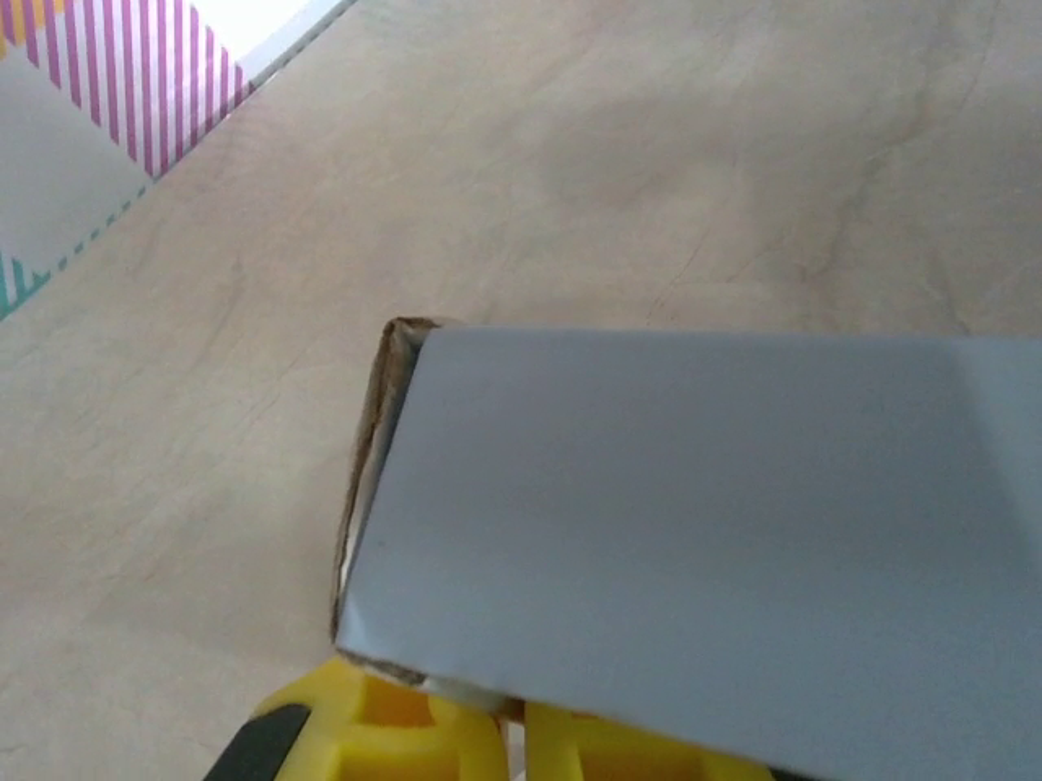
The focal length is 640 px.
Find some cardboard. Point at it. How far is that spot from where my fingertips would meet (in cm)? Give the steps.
Where the fingertips would meet: pixel (517, 634), depth ≈ 9.3 cm
Cardboard: pixel (746, 545), depth ≈ 5.0 cm
Ahead = object depth − fingertip depth = 5.0 − 9.3 = -4.3 cm
Right of the fingertips ≈ 1.8 cm
Down from the fingertips ≈ -2.3 cm
Straight-line distance = √(ahead² + right² + down²) = √((-4.3)² + 1.8² + (-2.3)²) = 5.2 cm
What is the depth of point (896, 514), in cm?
4.8
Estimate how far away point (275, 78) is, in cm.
38.4
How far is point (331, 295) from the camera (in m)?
0.267
